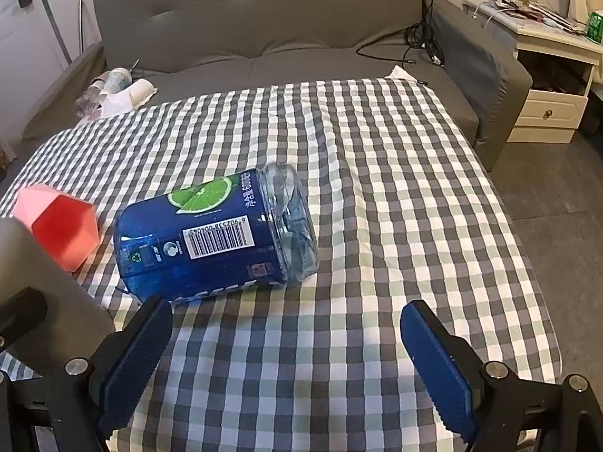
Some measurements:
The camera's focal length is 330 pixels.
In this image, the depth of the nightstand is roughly 825 millimeters.
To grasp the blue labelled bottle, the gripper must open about 60 millimeters.
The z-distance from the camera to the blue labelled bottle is 158 millimeters.
